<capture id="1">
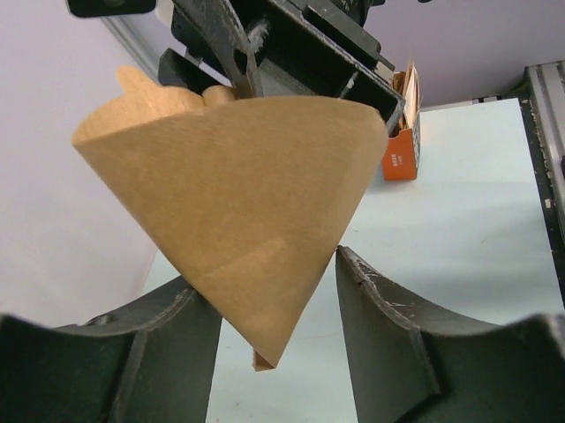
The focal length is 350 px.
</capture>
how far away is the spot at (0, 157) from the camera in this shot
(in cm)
50.4 centimeters.

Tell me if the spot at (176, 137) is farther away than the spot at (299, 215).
No.

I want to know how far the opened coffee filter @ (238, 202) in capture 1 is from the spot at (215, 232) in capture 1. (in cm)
1.1 centimeters.

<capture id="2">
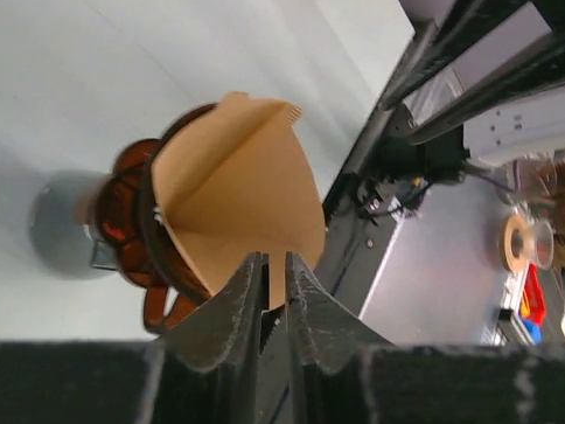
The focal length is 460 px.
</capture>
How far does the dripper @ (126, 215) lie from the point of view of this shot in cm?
26.5 centimeters.

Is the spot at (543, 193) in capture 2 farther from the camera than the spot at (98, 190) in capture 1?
Yes.

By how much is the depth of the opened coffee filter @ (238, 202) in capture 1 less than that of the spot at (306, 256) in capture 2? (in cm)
16.3 centimeters.

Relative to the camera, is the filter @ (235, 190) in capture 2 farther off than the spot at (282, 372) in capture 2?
No.

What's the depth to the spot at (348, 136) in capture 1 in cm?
10.9 centimeters.

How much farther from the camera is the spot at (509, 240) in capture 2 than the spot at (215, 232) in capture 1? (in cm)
80.9 centimeters.

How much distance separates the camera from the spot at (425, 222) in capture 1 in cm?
55.3 centimeters.

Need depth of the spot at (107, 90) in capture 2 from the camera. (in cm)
39.9 centimeters.

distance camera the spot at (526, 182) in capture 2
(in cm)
93.2 centimeters.

